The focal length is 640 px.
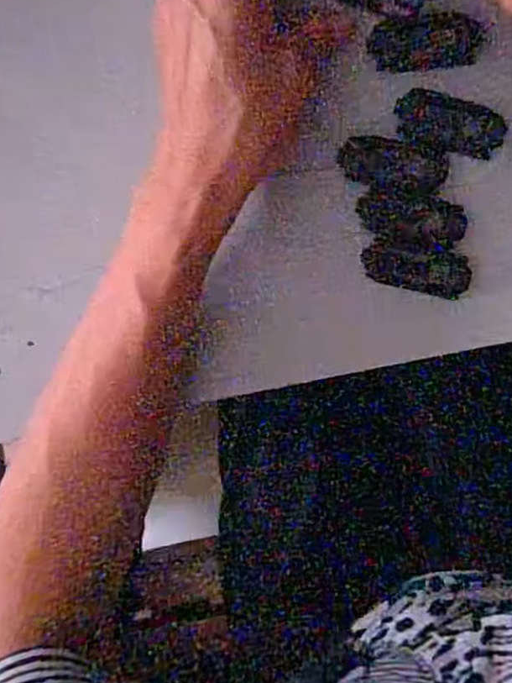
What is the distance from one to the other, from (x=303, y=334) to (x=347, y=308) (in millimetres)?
26

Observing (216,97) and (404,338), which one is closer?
(216,97)

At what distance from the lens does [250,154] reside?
26.1 cm

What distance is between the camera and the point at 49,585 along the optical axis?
26.7 cm

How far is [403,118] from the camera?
0.939 feet

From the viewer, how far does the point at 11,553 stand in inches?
10.99

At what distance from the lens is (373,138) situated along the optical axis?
290 mm

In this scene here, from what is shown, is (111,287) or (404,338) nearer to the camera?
(111,287)

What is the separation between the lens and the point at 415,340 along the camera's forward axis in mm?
332

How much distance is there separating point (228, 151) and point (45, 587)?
0.18 m

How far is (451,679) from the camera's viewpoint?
25.9 centimetres

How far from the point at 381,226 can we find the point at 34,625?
0.22m

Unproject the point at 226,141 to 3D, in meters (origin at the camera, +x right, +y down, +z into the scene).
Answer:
(-0.011, -0.079, 0.249)

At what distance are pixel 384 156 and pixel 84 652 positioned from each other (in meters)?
0.24

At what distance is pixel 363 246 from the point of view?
0.30m

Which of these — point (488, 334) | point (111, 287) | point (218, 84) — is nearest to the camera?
point (218, 84)

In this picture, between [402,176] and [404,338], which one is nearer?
[402,176]

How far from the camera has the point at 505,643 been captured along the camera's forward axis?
0.28 meters

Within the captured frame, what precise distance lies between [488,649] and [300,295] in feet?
0.58

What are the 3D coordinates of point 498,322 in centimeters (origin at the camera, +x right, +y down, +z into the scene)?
(12.5, -1.0, 31.9)

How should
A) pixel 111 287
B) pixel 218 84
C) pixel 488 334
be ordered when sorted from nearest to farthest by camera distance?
1. pixel 218 84
2. pixel 111 287
3. pixel 488 334

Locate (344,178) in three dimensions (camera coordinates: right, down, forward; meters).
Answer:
(0.042, -0.077, 0.295)

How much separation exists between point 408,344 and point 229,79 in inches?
6.46
